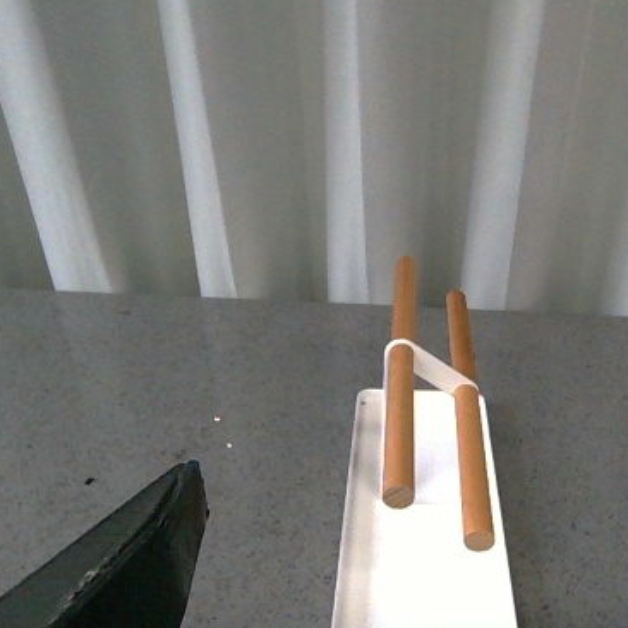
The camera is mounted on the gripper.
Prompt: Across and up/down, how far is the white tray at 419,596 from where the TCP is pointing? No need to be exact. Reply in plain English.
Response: 0 centimetres left and 26 centimetres down to line up with the white tray at 419,596.

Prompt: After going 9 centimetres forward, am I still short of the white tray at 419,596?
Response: Yes.

